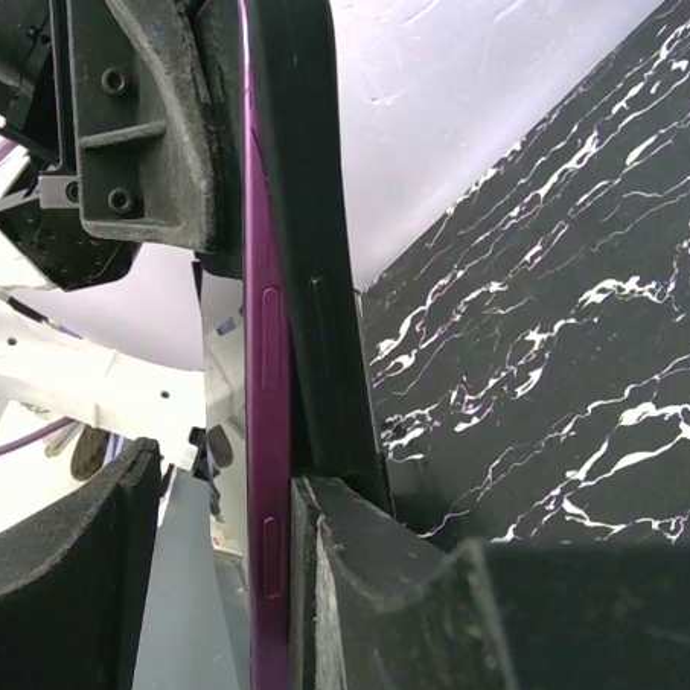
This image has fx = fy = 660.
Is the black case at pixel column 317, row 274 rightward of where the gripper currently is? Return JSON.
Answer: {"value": true}
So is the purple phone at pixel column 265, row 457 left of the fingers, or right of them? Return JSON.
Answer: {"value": "right"}
